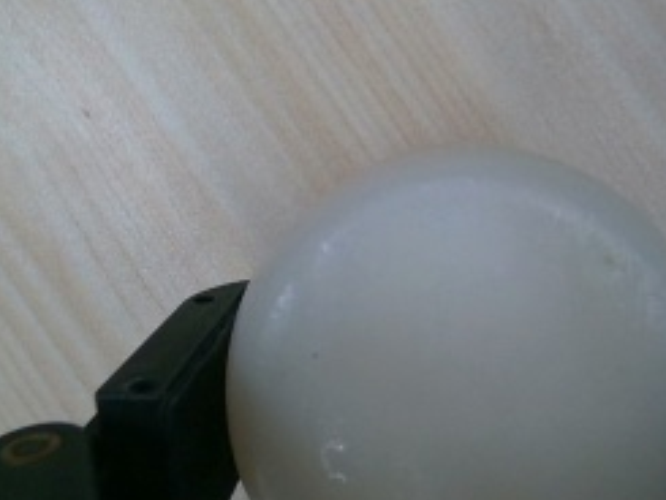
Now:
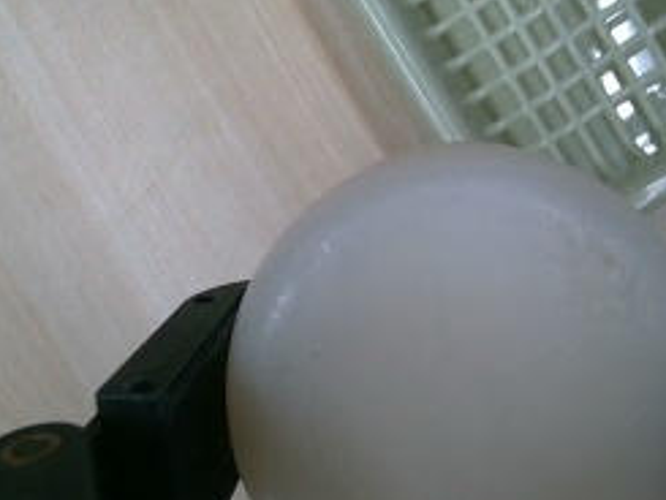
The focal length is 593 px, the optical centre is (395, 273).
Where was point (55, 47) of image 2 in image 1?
out of view
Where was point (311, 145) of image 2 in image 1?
out of view
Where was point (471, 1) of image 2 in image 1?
out of view
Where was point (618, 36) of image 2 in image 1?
out of view
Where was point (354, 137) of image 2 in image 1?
out of view
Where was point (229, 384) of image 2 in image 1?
on the gripper
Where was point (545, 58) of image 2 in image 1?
out of view
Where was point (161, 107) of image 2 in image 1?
out of view
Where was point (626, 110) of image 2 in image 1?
out of view
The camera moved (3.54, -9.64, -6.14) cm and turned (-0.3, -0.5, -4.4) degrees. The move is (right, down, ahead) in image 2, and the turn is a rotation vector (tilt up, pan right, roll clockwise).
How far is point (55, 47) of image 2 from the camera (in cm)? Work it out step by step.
In image 1: out of view, so can't triangulate
Depth by eye ≈ 17.1 cm
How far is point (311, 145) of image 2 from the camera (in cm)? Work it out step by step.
In image 1: out of view, so can't triangulate
Depth by eye ≈ 17.1 cm
